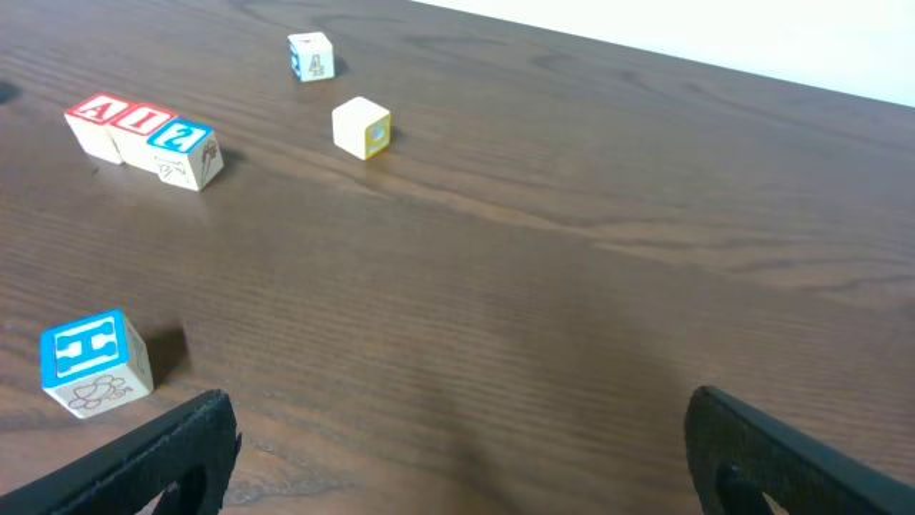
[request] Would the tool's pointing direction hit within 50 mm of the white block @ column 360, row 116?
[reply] nope
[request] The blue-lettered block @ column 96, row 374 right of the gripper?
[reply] nope
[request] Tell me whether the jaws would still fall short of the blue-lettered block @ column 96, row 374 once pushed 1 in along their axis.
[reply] yep
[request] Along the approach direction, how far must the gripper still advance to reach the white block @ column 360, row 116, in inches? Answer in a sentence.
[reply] The gripper's remaining advance to be level with the white block @ column 360, row 116 is 10 in.
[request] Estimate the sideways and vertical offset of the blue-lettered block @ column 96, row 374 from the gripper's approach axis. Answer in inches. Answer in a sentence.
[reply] The in-plane displacement from the gripper axis to the blue-lettered block @ column 96, row 374 amounts to 6 in left and 2 in down.
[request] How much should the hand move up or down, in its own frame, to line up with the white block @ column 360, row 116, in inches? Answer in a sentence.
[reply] The up/down move of the end effector in its own frame that lines it up with the white block @ column 360, row 116 is 1 in up.
